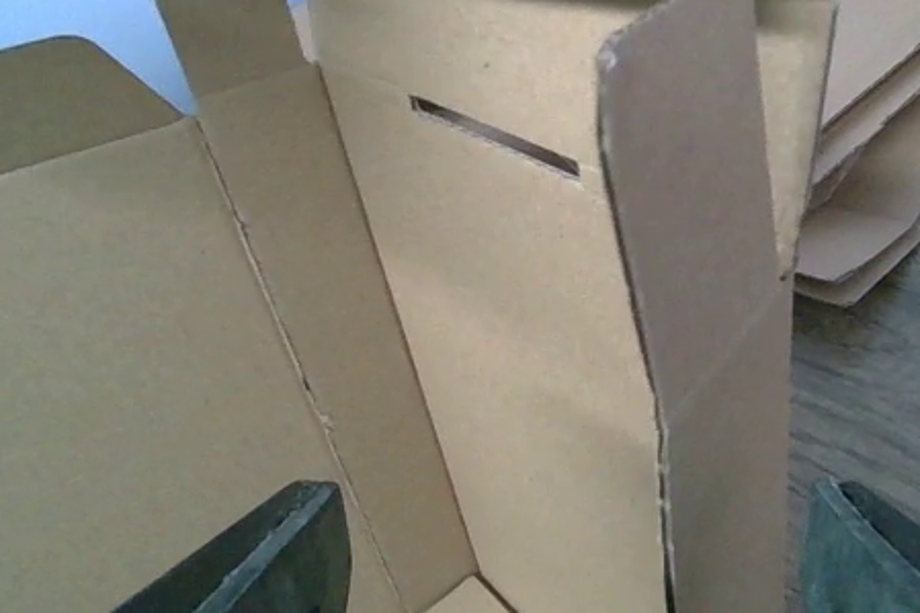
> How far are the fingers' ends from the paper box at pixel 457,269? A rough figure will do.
about 9 centimeters
